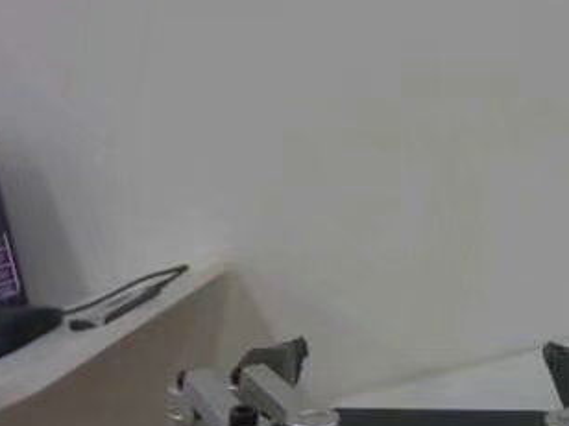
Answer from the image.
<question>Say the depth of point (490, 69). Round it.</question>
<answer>Depth: 63 centimeters.</answer>
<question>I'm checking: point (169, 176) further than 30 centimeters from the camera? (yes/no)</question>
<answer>Yes.</answer>
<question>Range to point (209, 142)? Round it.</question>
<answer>75 centimeters, roughly.</answer>
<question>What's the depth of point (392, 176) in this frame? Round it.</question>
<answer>69 centimeters, roughly.</answer>
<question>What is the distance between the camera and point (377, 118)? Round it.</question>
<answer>68 centimeters.</answer>
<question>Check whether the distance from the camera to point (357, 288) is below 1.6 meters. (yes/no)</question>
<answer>Yes.</answer>
